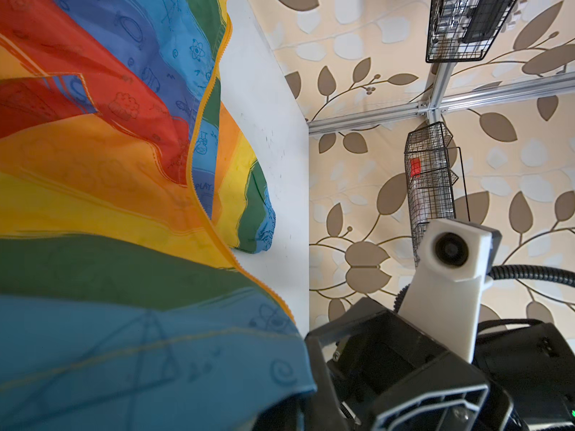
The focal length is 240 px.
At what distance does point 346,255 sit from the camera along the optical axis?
77.6 centimetres

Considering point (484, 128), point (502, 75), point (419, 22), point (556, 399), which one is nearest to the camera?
point (556, 399)

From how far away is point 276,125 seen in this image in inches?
22.30

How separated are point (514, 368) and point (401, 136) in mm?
737

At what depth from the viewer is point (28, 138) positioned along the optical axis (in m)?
0.144

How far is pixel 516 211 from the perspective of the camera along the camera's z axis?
2.067 feet

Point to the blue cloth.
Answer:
(123, 354)

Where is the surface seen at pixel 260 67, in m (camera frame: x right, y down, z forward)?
(-0.054, -0.287, 0.503)

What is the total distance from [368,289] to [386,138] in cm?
47.8

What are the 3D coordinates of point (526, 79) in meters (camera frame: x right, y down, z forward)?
(0.690, -0.367, 0.652)

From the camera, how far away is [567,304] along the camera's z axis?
55.5cm

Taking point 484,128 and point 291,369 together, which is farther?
point 484,128

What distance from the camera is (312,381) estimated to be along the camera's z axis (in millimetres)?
69

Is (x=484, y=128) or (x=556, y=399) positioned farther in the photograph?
(x=484, y=128)

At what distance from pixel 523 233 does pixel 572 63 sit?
441 millimetres

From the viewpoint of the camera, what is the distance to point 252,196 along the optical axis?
1.364ft

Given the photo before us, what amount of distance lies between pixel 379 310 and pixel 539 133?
0.859 metres

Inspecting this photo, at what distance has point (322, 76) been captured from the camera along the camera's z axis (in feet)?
2.216
